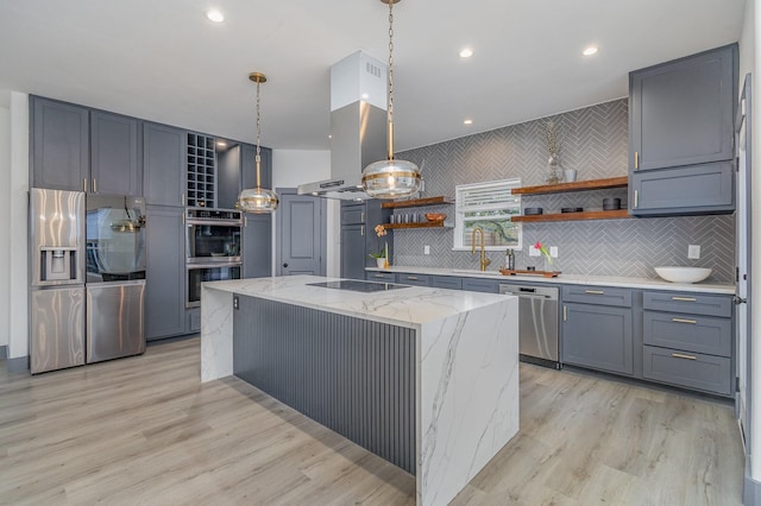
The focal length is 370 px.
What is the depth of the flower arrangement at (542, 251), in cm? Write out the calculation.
Edges: (534, 243), (552, 263)
Real size ≈ 29.9 cm
Size in pixels = √((552 - 534)² + (263 - 243)²) = 27 px
Depth = focal length × real size / size in pixels = 370 × 29.9 / 27 = 409.7 cm
